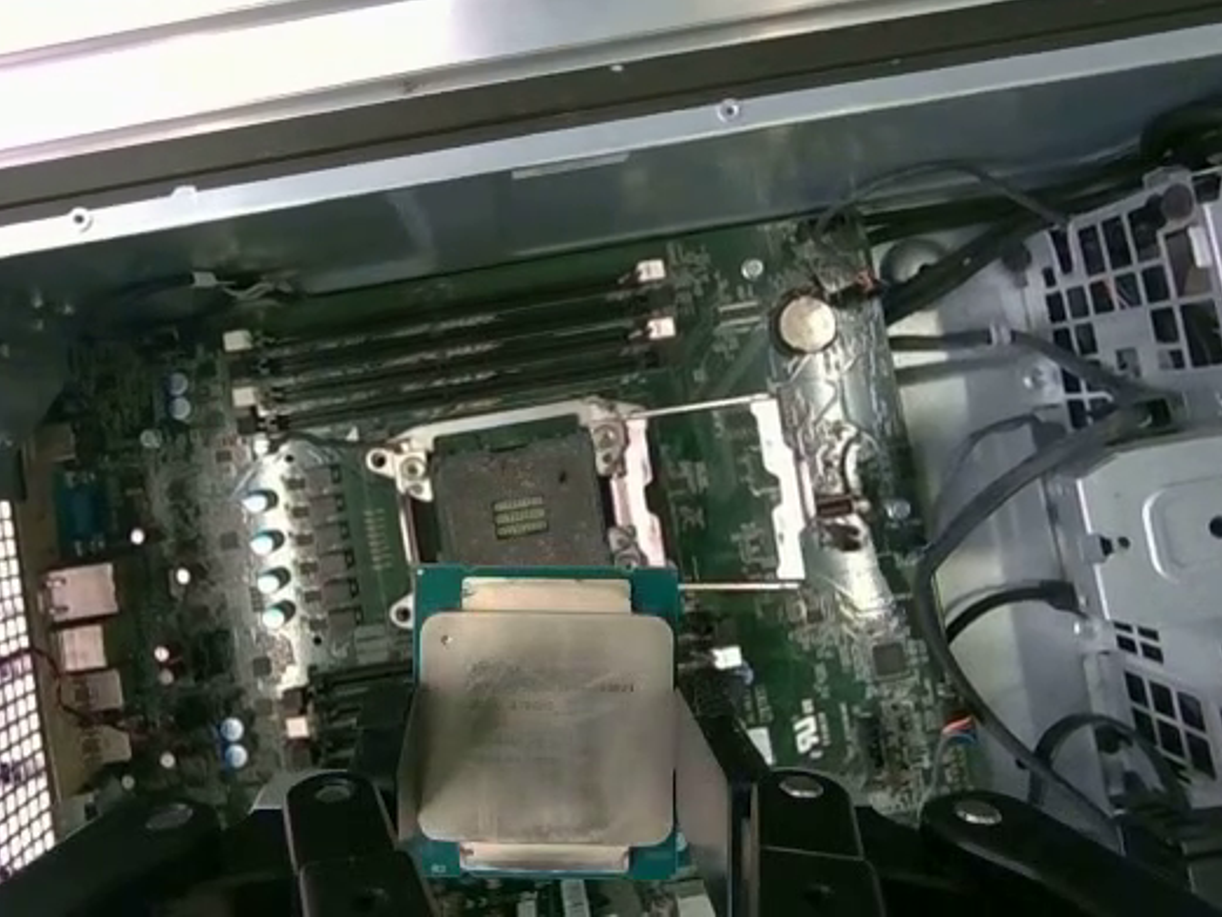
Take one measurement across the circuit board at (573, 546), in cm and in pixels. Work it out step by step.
Physical size: about 28.3 cm
Edges: (117, 595), (915, 511)
Apparent size = sqrt((915 - 117)^2 + (595 - 511)^2) = 802 px
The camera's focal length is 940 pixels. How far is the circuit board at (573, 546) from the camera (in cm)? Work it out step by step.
Depth = focal length * physical size / apparent size = 940 * 28.3 / 802 = 33.2 cm
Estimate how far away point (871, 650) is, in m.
0.33
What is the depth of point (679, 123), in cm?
19.4
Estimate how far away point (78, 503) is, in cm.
33.3
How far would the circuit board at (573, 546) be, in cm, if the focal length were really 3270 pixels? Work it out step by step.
Depth = focal length * physical size / apparent size = 3270 * 28.3 / 802 = 115.4 cm
